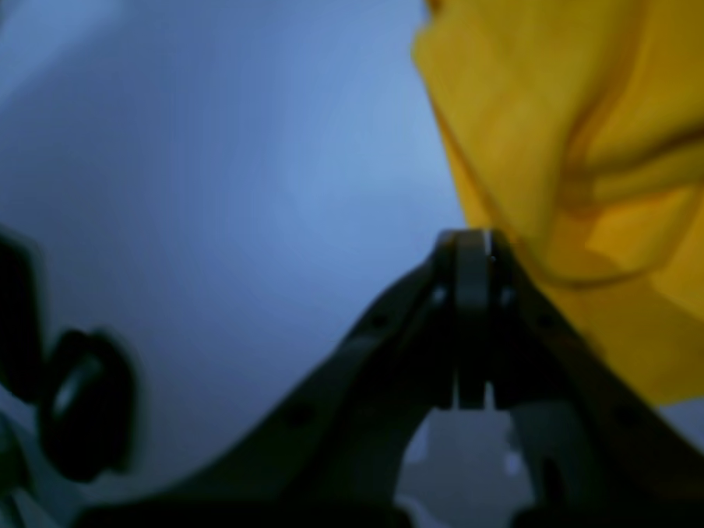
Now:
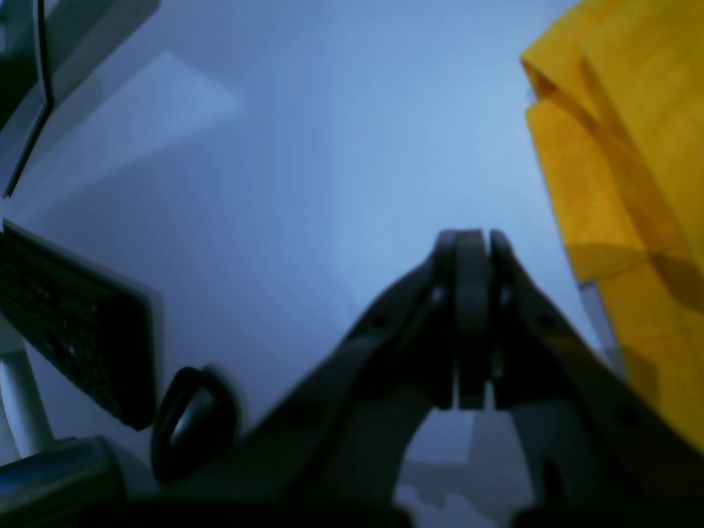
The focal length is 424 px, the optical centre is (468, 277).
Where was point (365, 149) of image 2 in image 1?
[266, 70]
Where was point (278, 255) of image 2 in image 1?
[172, 198]
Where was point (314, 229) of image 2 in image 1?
[211, 166]
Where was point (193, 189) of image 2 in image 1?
[74, 121]
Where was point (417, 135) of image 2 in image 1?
[325, 52]
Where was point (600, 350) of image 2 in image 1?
hidden
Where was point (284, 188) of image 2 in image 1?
[177, 118]
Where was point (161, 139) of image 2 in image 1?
[37, 60]
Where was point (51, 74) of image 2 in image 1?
out of view
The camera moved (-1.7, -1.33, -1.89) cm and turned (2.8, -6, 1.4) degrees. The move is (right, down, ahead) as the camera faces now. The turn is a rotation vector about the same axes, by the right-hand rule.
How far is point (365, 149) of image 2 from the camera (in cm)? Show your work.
In image 1: (266, 70)
Lens distortion: small
Without the rotation = (266, 70) rotated by (-2.8, 6, -1.4) degrees = (317, 107)
Shift in x = 317 − 365 = -48 px
Pixels from centre = 317 − 468 = -151 px
Depth = (focal length × move right − pixels from centre × move ahead) ÷ shift = (424 × (-1.7) − (-151) × (-1.89)) ÷ (-48) = (-720.8 − 285.39) ÷ (-48) = -1006.19 ÷ (-48) = 21.0 cm
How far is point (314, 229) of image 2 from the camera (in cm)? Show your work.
In image 1: (211, 166)
Lens distortion: small
Without the rotation = (211, 166) rotated by (-2.8, 6, -1.4) degrees = (268, 199)
Shift in x = 268 − 314 = -46 px
Pixels from centre = 268 − 468 = -200 px
Depth = (focal length × move right − pixels from centre × move ahead) ÷ shift = (424 × (-1.7) − (-200) × (-1.89)) ÷ (-46) = (-720.8 − 378) ÷ (-46) = -1098.8 ÷ (-46) = 23.9 cm
